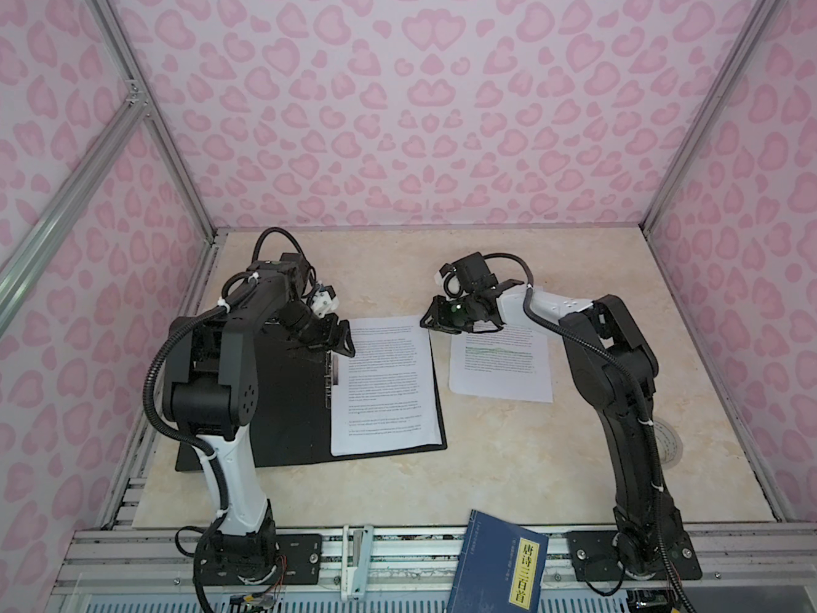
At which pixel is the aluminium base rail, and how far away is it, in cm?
(766, 568), 74.3 cm
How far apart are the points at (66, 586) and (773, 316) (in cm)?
131.4
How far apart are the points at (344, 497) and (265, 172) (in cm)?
74.6
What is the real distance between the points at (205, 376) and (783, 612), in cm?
94.1
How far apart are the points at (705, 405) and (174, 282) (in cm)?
120.4
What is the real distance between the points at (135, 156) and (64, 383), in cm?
46.0
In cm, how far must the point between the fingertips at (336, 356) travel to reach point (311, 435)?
15.5
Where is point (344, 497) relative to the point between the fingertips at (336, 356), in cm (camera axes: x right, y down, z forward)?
3.2, 22.5, -12.2
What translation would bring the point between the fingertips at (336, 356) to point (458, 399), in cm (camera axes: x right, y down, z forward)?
24.6, 8.7, 0.2
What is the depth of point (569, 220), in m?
1.26
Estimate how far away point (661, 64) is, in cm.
93.8
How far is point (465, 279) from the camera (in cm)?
88.2
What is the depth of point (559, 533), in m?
0.78
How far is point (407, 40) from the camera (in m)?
0.90
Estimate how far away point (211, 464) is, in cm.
56.7
